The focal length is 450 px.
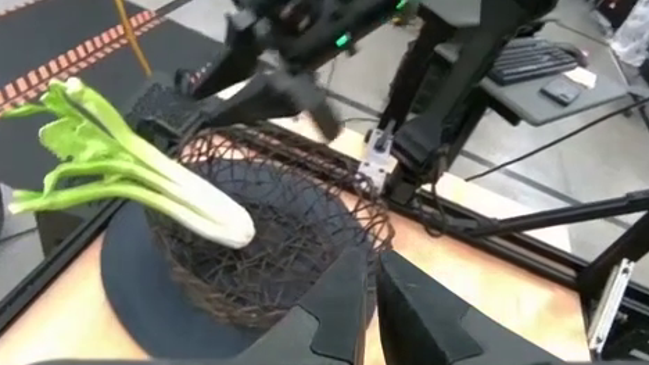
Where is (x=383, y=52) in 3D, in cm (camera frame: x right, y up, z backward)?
(43.1, 95.2, -330.1)

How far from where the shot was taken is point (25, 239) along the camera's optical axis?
1.451 metres

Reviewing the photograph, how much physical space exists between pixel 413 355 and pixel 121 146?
1.425ft

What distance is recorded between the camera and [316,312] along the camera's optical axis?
7.2 centimetres

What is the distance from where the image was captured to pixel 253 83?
0.371 m

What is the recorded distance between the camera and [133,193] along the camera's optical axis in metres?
0.459

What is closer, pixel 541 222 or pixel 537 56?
pixel 541 222

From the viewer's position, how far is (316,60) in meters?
0.372

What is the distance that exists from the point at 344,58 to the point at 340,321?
3.097m

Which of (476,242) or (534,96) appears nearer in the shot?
(476,242)

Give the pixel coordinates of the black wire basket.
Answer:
(243, 292)

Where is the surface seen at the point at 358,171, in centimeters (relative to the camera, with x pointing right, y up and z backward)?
(6.1, 2.0, -80.6)

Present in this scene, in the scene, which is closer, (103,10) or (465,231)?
(465,231)

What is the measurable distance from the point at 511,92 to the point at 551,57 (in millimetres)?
337

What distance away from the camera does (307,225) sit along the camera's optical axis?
0.685 metres

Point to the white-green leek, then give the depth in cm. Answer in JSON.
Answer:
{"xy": [146, 182], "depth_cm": 46.4}

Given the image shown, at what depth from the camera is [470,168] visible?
2629 millimetres

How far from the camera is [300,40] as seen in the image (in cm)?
36.4

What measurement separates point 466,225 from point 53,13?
2572 millimetres
